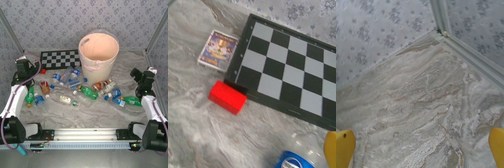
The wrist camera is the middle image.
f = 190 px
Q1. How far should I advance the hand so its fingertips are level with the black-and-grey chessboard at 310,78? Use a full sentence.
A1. Moving straight along its axis, the tool tip reaches the level of the black-and-grey chessboard at 310,78 after 247 mm.

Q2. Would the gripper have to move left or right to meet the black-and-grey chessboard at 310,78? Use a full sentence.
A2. To center on the black-and-grey chessboard at 310,78, the arm must translate right.

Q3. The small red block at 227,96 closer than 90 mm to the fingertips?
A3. no

